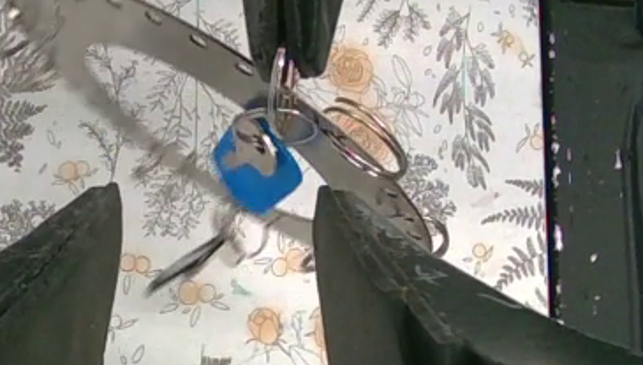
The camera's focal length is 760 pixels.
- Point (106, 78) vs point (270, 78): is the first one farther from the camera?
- yes
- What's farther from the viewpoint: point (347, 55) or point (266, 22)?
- Between point (347, 55) and point (266, 22), the object deeper in the scene is point (347, 55).
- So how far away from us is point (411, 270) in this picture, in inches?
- In camera coordinates, point (411, 270) has a depth of 4.0 in.
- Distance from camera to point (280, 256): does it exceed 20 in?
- no
